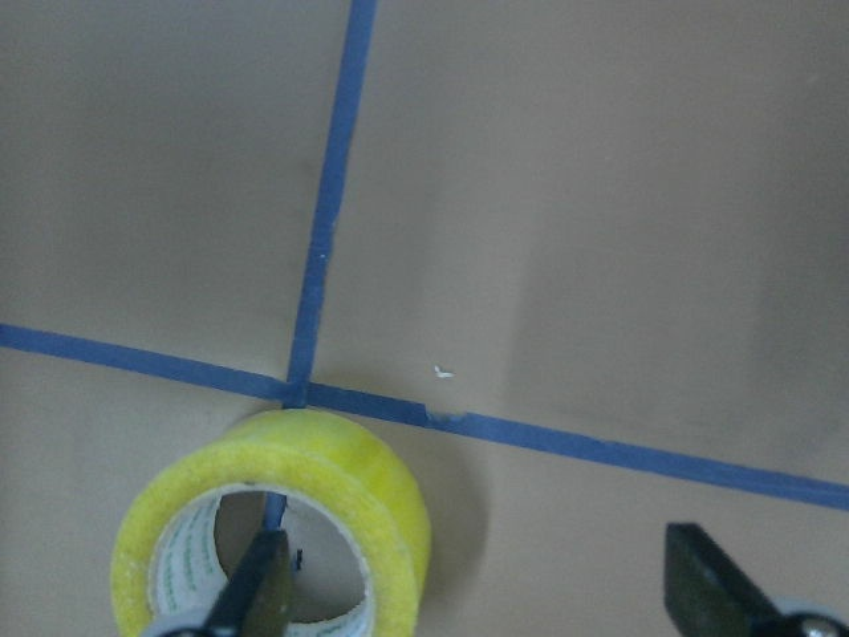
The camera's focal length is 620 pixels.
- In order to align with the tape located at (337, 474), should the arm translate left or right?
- Left
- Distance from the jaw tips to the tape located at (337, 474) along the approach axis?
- 4.4 centimetres
